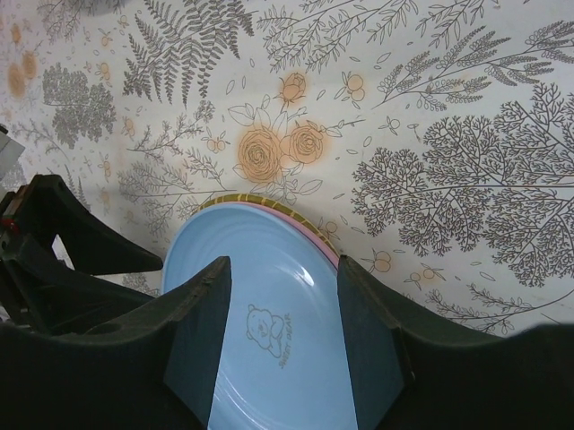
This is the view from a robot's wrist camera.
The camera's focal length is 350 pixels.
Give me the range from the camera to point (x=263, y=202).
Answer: 9.9 in
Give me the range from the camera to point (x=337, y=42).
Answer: 8.7 in
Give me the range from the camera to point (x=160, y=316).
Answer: 3.3 in
